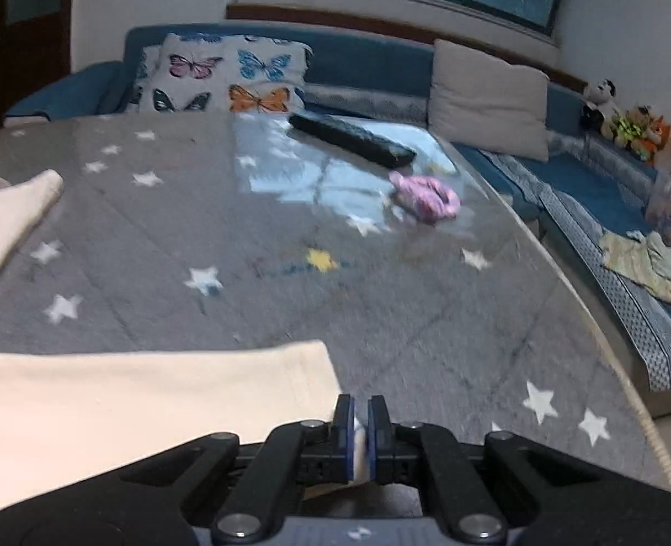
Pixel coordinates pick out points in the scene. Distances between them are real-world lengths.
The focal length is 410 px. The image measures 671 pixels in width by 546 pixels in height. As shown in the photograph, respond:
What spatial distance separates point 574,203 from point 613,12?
1.52 metres

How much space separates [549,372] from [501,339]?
36mm

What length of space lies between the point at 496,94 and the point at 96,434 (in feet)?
6.23

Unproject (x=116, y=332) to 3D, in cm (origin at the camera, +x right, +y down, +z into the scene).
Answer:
(-11.6, 2.9, 19.3)

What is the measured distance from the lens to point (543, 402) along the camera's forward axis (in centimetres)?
19.3

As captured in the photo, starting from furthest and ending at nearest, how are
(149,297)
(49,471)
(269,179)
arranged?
(269,179), (149,297), (49,471)

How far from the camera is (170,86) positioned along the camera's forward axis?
127.7 cm

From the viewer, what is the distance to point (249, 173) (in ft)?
1.18

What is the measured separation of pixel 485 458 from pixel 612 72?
251.8cm

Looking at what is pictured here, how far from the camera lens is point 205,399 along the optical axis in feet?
0.52

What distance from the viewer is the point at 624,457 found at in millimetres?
164

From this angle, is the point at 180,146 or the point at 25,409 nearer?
the point at 25,409

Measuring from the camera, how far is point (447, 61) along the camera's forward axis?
1587 mm

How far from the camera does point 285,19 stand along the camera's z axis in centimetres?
173.1

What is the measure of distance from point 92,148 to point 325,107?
54.41 inches

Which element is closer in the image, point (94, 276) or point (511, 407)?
point (511, 407)

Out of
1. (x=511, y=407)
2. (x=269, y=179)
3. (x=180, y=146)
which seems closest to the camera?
(x=511, y=407)

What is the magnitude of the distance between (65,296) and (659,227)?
1.76 metres

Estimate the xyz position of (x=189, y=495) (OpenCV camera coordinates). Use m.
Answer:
(-0.025, 0.037, 0.059)

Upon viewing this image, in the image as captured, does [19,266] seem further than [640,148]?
No

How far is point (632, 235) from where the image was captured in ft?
3.79

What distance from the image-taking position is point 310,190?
34.5 cm

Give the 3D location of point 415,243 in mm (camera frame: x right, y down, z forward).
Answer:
(58, -22, 299)
